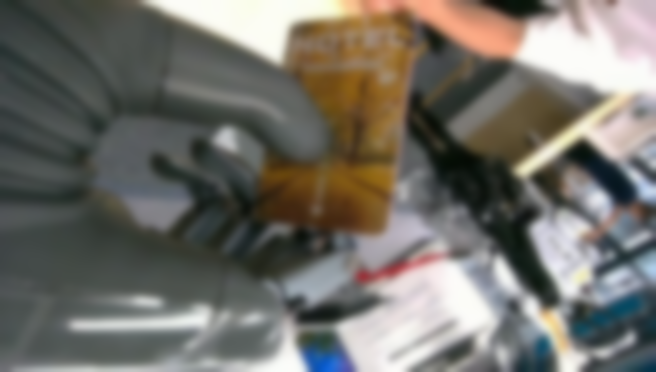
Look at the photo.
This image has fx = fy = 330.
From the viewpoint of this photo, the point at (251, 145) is 1.53 meters away.
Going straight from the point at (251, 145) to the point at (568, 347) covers 1.78 meters.
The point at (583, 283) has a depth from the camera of 1.59 meters.
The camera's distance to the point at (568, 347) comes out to 1.58 meters.
